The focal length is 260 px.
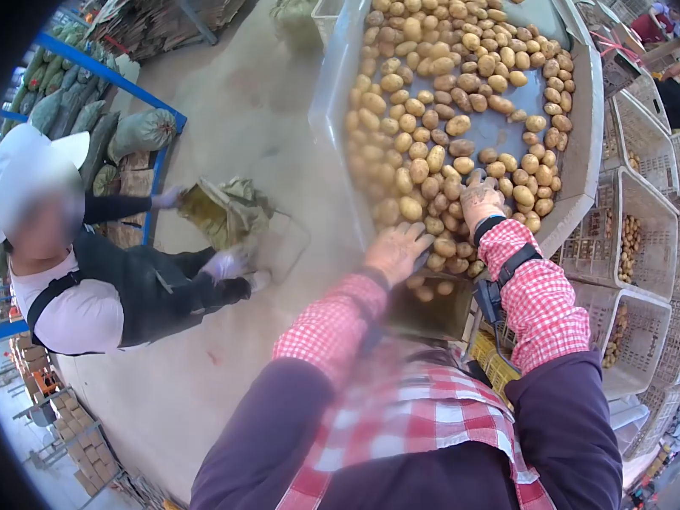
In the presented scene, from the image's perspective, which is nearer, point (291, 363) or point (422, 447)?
point (422, 447)

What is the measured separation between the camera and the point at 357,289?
41.3cm

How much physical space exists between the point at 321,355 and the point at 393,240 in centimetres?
26.1

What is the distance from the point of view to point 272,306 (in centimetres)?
150.1

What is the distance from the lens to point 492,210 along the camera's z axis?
388mm

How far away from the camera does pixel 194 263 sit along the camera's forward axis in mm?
1054

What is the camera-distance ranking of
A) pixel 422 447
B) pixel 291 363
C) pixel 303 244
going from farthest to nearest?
pixel 303 244, pixel 291 363, pixel 422 447

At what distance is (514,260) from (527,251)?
0.02 metres

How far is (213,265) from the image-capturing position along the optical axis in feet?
2.29

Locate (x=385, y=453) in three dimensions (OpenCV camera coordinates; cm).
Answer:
(3.1, 15.3, 15.7)

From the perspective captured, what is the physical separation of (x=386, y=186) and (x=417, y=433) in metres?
0.43

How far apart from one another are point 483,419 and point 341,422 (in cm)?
13.2

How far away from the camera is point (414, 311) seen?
0.89m

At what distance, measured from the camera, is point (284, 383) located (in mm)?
260

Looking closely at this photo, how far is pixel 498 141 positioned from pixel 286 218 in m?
1.16

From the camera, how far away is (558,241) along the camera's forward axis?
388 mm

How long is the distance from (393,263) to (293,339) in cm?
24.1

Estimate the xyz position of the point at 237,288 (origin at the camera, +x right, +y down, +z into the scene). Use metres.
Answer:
(-0.493, 0.156, 1.183)

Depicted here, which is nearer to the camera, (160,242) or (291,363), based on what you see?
(291,363)

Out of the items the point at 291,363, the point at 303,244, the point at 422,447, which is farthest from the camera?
the point at 303,244

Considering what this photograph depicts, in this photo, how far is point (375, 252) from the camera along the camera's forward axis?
48.4cm

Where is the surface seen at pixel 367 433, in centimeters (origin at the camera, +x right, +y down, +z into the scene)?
(2.0, 15.4, 18.8)
